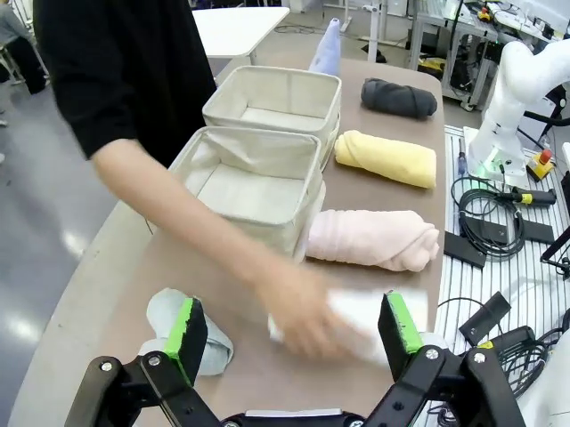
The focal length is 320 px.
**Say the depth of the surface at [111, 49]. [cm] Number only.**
42

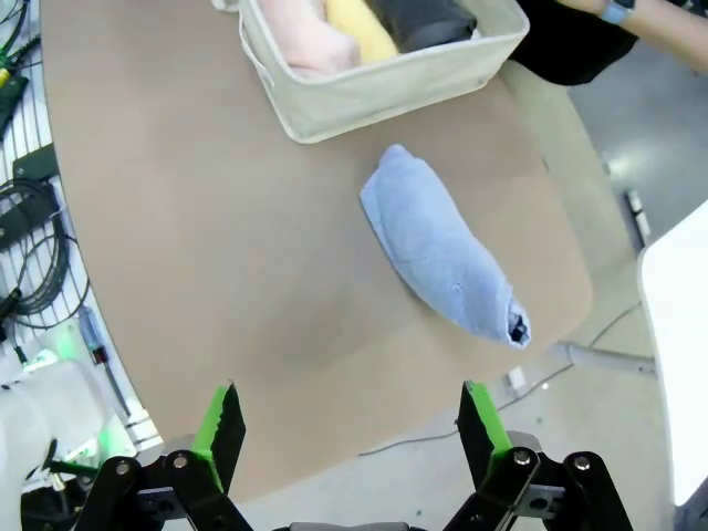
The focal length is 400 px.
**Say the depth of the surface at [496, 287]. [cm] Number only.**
29

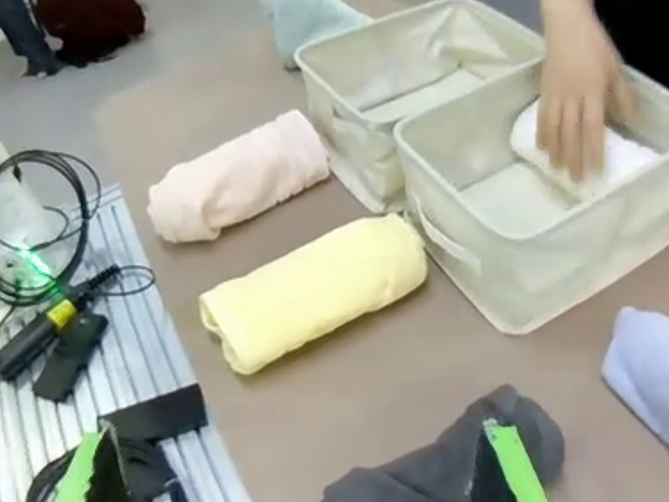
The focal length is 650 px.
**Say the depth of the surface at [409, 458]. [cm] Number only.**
48

